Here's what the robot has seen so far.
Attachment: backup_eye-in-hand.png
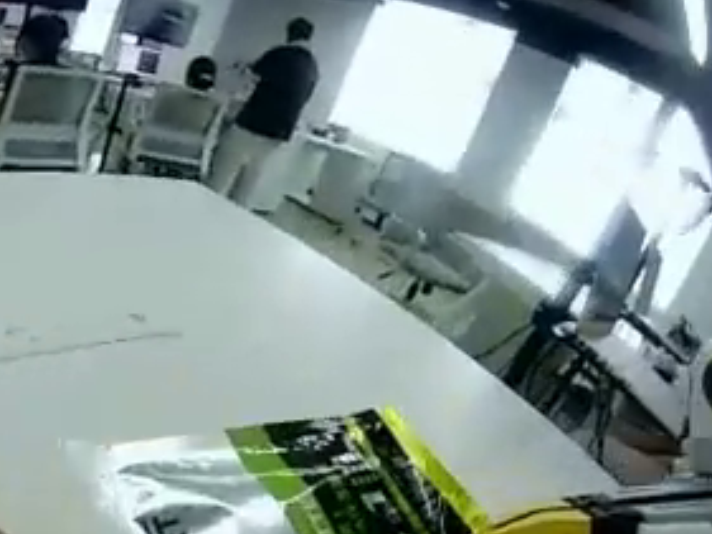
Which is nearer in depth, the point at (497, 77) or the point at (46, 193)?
point at (46, 193)
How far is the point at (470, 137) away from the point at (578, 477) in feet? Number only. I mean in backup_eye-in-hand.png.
14.1
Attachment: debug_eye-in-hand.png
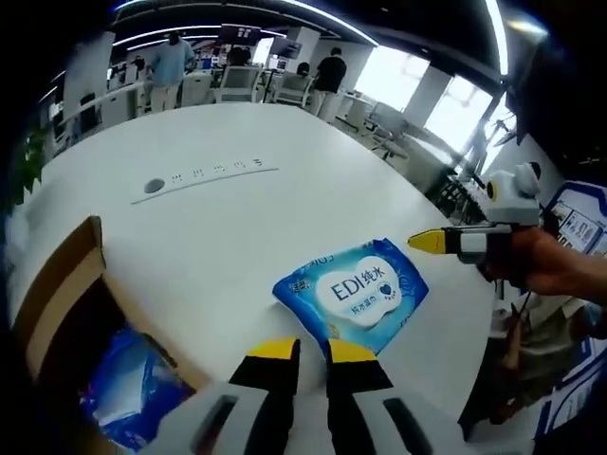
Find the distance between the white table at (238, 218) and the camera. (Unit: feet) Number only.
0.9
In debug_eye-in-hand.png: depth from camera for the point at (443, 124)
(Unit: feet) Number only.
8.8
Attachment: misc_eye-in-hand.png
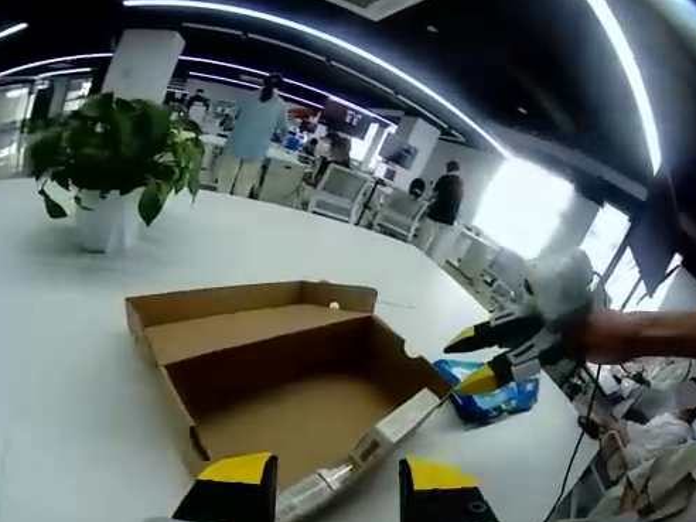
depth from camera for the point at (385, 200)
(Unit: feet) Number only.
10.9
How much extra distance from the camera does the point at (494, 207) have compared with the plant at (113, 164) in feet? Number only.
14.5
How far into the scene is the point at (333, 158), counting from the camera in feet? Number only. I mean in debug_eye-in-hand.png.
1.7
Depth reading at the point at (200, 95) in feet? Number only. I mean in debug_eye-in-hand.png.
5.5
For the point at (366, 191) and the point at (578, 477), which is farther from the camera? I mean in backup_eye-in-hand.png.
point at (366, 191)
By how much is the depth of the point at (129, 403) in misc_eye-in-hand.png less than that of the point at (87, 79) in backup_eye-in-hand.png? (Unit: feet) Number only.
6.4
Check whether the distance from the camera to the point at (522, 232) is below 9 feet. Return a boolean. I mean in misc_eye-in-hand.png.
False
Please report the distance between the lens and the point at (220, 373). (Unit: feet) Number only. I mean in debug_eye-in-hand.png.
0.5
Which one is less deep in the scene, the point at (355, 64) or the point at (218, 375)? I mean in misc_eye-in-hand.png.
point at (218, 375)
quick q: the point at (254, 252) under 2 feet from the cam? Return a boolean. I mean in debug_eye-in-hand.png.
True
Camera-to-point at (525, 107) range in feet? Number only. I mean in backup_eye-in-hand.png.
14.4
